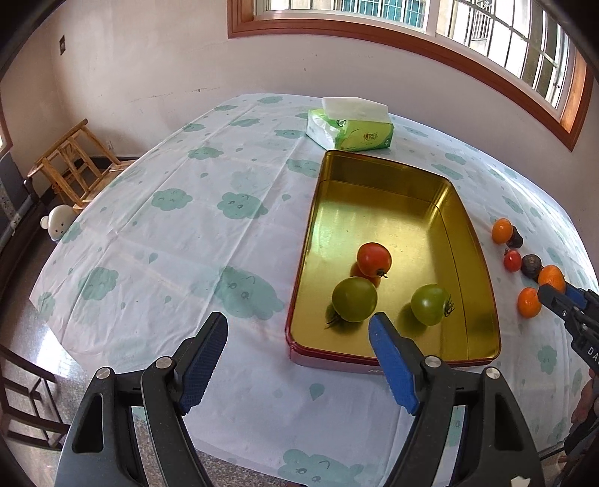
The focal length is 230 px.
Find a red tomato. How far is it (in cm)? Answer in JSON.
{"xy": [373, 256], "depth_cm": 19.7}
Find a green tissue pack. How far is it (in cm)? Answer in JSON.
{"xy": [346, 124], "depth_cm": 31.5}
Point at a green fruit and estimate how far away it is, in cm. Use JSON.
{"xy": [431, 303], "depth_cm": 16.6}
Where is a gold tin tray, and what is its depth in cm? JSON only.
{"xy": [406, 208], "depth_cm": 27.7}
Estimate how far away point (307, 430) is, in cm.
13.3
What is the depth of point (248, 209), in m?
0.263
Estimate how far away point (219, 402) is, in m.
0.142
